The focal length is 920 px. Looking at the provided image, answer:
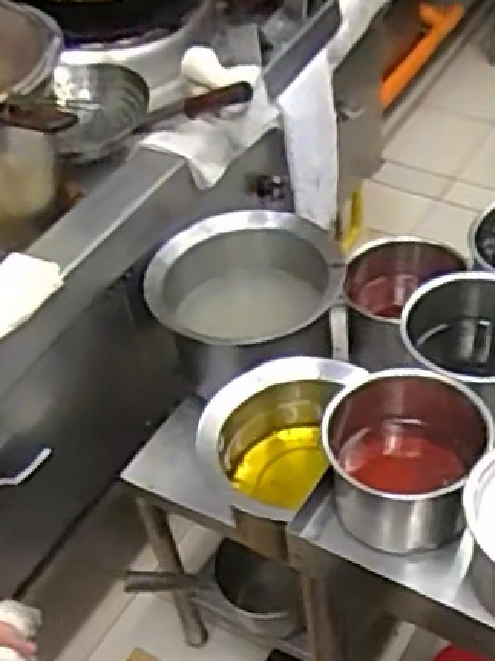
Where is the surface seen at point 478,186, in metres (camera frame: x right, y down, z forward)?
(0.570, -0.344, 2.317)

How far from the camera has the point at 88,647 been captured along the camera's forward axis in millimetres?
1554

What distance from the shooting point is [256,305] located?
1376 millimetres

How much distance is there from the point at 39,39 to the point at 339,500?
27.09 inches

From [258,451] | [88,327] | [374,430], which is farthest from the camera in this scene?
[88,327]

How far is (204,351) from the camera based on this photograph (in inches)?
51.12

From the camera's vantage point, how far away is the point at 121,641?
5.064ft

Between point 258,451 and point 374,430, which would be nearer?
point 374,430

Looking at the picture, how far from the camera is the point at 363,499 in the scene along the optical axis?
2.841 ft

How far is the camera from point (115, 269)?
125.9 cm

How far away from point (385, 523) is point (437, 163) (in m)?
1.686

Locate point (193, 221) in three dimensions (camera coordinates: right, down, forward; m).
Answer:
(-0.074, -0.146, 1.339)

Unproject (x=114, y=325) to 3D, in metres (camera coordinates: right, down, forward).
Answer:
(-0.189, -0.002, 1.343)

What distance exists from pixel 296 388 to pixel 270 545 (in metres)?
0.202

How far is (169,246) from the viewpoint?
4.168ft

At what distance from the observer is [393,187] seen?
2390 millimetres

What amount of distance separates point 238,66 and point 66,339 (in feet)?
1.473

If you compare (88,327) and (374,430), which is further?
(88,327)

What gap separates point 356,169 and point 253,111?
40.73 inches

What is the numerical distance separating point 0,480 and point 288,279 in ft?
1.644

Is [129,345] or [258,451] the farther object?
[129,345]

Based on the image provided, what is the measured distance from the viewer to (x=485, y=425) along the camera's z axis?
0.849 metres

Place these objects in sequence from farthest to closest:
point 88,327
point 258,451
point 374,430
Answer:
1. point 88,327
2. point 258,451
3. point 374,430
